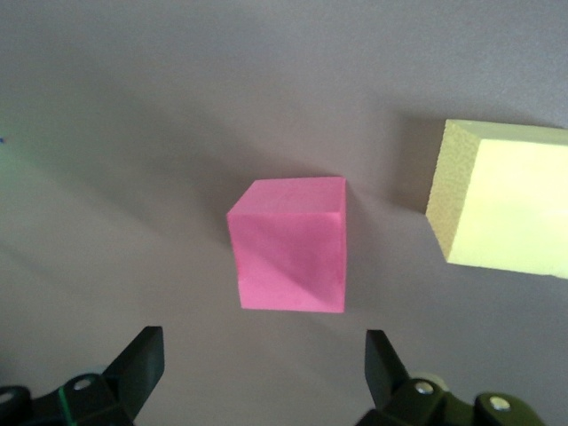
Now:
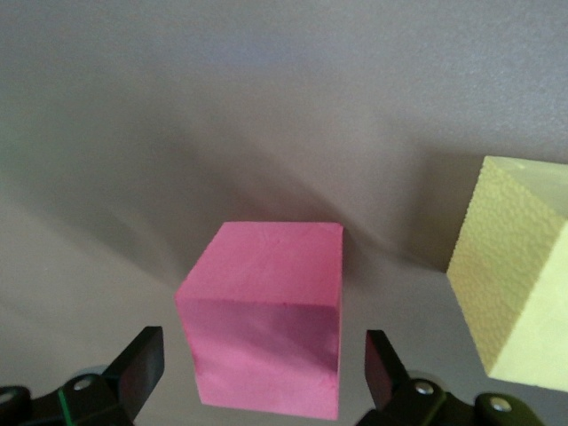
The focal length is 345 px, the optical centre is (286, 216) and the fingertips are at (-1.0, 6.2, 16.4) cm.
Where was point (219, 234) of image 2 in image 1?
[253, 186]
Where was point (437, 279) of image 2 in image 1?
[418, 219]
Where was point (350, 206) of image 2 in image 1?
[349, 163]
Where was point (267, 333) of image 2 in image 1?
[292, 240]
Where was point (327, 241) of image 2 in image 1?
[334, 185]
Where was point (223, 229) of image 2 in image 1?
[255, 183]
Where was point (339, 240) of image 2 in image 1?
[342, 184]
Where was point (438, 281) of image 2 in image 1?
[420, 221]
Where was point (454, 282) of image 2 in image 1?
[430, 217]
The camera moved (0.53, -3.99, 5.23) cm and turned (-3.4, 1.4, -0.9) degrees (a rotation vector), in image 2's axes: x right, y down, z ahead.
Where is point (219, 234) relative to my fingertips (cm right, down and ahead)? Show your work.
Same point in image 1: (253, 186)
Lens distortion: small
Without the rotation = (253, 186) rotated by (3.4, -1.4, 0.9) degrees = (245, 165)
Parallax in y = 165 - 234 = -69 px
Pixels from centre = 165 - 216 = -51 px
Depth = (focal length × move down - pixels from centre × move ahead) / parallax = (345 × (-3.99) - (-51) × 5.23) / (-69) = (-1376.55 - (-266.73)) / (-69) = -1109.82 / (-69) = 16.1 cm
Right of the camera = (x - centre x) × depth / focal length = (219 - 286) × 16.1 / 345 = -3.1 cm
Down from the camera = (y - centre y) × depth / focal length = (234 - 216) × 16.1 / 345 = 0.8 cm
Offset = (right, down, depth) - fingertips = (-3.1, 0.8, 16.1) - (-1.0, 6.2, 16.4) = (-2.1, -5.4, -0.3) cm
If I closed now, would that point be between the fingertips? no
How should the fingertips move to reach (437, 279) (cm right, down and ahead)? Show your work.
Same point in image 1: (418, 219)
Lens distortion: small
Without the rotation = (418, 219) rotated by (3.4, -1.4, 0.9) degrees = (409, 201)
Parallax in y = 201 - 279 = -78 px
Pixels from centre = 201 - 216 = -15 px
Depth = (focal length × move down - pixels from centre × move ahead) / parallax = (345 × (-3.99) - (-15) × 5.23) / (-78) = (-1376.55 - (-78.45)) / (-78) = -1298.1 / (-78) = 16.6 cm
Right of the camera = (x - centre x) × depth / focal length = (437 - 286) × 16.6 / 345 = 7.3 cm
Down from the camera = (y - centre y) × depth / focal length = (279 - 216) × 16.6 / 345 = 3.0 cm
Offset = (right, down, depth) - fingertips = (7.3, 3.0, 16.6) - (-1.0, 6.2, 16.4) = (8.3, -3.2, 0.2) cm
If I closed now, would that point be between the fingertips? no
